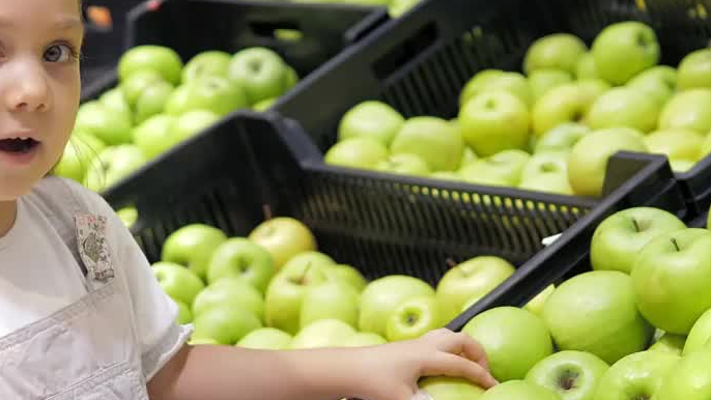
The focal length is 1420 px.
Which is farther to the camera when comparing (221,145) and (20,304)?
(221,145)

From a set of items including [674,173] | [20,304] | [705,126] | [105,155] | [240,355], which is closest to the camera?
[20,304]

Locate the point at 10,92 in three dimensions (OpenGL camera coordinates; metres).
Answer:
(-0.32, 0.10, -1.29)

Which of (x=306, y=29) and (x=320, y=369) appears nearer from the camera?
(x=320, y=369)

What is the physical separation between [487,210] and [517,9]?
2.74 feet

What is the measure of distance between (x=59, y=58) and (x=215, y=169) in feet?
4.10

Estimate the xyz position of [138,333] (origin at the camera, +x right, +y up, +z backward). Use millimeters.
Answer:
(-247, -152, -1606)

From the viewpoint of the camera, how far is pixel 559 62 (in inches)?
111

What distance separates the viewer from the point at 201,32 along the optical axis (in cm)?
331

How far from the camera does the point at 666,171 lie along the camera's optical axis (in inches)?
79.8

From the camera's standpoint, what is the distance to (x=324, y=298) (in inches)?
87.9

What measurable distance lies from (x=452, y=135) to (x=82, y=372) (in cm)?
131

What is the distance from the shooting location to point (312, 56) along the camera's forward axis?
10.1ft

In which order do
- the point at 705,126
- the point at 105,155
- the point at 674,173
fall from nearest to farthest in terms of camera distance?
the point at 674,173, the point at 705,126, the point at 105,155

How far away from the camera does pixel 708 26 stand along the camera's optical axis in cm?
270

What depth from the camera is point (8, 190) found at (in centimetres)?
134

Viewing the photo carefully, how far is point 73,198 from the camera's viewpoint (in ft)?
5.31

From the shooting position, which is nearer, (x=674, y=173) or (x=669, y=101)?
(x=674, y=173)

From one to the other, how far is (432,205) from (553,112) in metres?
0.46

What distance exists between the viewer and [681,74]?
2.61 metres

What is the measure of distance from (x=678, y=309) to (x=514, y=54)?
1.35m

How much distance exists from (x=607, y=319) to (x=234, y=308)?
72cm

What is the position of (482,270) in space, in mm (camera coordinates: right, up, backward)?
(187, -105, -2110)
